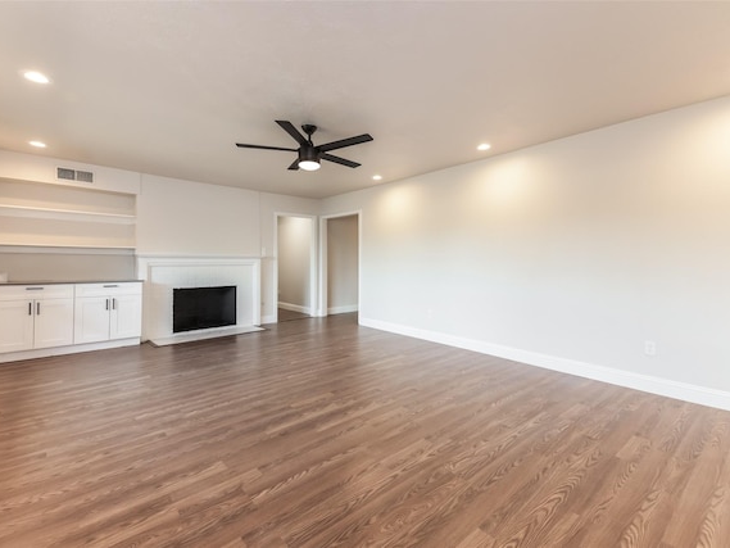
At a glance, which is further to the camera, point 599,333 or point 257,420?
point 599,333

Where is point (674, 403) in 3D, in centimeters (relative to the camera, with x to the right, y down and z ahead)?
(273, 114, 308)

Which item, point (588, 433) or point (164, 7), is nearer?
point (164, 7)

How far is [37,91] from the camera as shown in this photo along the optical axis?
9.25ft

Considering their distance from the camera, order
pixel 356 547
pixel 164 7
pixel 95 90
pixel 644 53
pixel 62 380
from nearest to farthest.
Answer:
pixel 356 547, pixel 164 7, pixel 644 53, pixel 95 90, pixel 62 380

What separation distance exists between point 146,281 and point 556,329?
5743 millimetres

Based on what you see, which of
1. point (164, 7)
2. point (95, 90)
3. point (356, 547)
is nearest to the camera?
point (356, 547)

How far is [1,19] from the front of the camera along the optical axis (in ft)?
6.54

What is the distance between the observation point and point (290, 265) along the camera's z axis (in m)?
8.37

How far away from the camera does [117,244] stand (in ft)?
17.4

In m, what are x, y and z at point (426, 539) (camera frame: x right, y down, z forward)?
(0.28, 1.20, 1.56)

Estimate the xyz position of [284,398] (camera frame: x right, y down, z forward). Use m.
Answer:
(-0.73, 1.12, 3.12)

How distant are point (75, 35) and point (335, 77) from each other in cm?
163

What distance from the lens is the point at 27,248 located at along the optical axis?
467 cm

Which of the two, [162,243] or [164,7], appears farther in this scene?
[162,243]

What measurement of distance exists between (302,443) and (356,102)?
273cm

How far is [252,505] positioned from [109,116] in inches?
140

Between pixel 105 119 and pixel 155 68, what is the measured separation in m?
1.35

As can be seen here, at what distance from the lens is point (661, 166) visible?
129 inches

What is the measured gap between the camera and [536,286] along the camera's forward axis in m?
4.17

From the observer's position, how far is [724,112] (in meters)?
2.96

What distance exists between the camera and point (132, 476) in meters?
1.98

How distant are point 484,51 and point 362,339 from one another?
4.07 m
